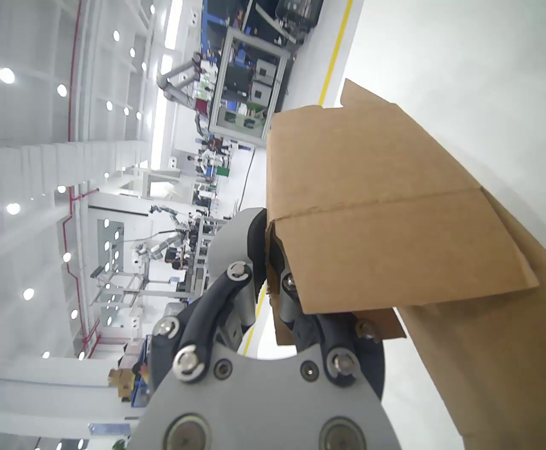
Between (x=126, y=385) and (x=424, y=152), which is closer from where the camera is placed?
(x=424, y=152)

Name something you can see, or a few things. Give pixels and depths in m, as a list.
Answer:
- carton (375, 222): 0.076 m

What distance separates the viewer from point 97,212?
641.8 cm

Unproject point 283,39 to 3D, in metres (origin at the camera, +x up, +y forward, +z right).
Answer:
(2.366, 2.438, 0.207)

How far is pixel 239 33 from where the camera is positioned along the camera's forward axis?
88.95 inches

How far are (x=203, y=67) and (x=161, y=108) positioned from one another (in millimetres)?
4192

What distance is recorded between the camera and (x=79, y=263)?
6.009 meters

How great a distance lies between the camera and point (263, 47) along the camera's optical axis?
236.1 centimetres

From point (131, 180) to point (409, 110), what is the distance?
816.9cm

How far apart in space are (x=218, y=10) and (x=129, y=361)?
5.778 metres

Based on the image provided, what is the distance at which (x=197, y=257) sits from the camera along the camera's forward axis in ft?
11.708

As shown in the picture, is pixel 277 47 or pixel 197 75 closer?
pixel 277 47

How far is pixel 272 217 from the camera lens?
8.7cm

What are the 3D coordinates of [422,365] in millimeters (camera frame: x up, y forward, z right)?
(-127, 177, 144)

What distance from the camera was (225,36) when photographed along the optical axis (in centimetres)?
225.0

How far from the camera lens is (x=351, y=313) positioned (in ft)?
0.257

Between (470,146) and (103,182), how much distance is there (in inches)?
332.91

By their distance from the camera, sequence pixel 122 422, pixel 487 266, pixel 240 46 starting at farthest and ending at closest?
pixel 122 422
pixel 240 46
pixel 487 266
